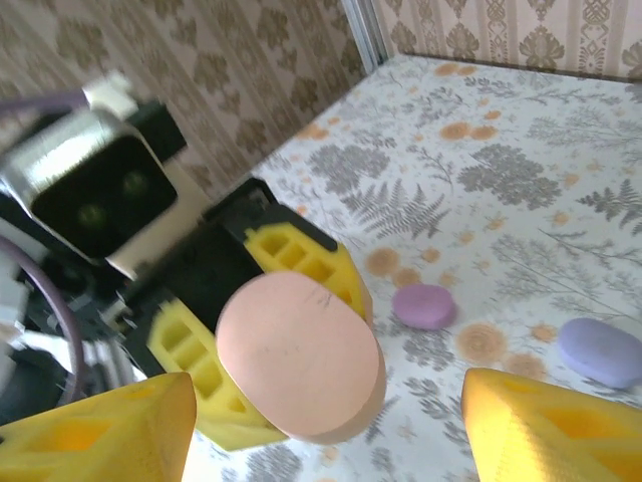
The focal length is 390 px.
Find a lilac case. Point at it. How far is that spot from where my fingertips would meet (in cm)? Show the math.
Where the fingertips would meet: pixel (328, 390), depth ~ 9.3 cm
Lilac case: pixel (605, 353), depth ~ 28.9 cm
Ahead = object depth - fingertip depth = 28.9 - 9.3 = 19.6 cm
Right of the fingertips ~ 20.9 cm
Down from the fingertips ~ 4.9 cm
Distance = sqrt(ahead**2 + right**2 + down**2) = sqrt(19.6**2 + 20.9**2 + 4.9**2) = 29.1 cm
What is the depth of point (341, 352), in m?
0.11
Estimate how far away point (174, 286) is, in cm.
16.7
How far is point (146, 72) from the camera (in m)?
0.63
